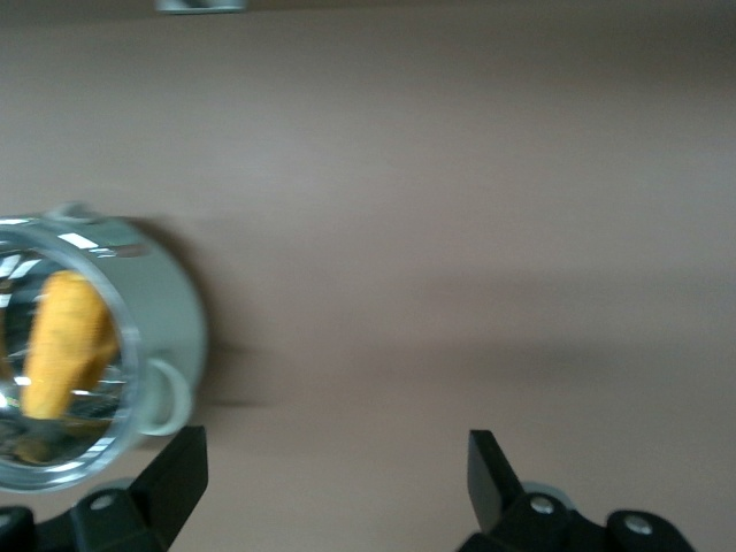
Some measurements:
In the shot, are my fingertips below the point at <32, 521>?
No.

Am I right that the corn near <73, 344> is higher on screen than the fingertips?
Yes.

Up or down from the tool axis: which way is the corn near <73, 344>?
Move down.

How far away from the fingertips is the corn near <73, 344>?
My estimate: 0.371 metres.

